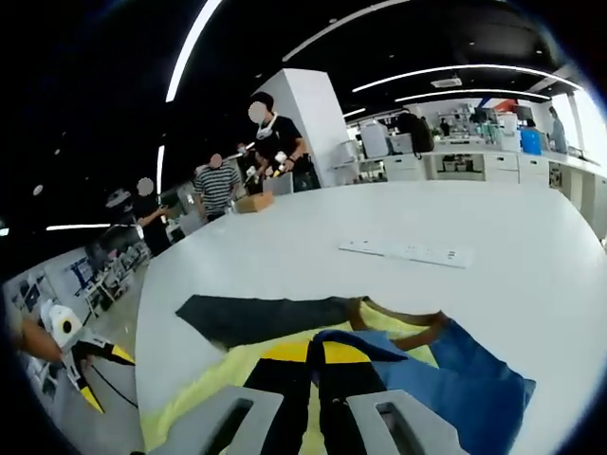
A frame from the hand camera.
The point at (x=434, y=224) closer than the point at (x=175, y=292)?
yes
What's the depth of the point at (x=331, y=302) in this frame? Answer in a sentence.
Its depth is about 31.3 cm.
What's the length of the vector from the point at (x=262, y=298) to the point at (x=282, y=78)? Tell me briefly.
About 334.5 cm, straight-line.
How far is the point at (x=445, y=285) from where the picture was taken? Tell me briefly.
Depth: 25.8 cm.
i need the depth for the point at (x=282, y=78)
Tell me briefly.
Around 232.9 cm.
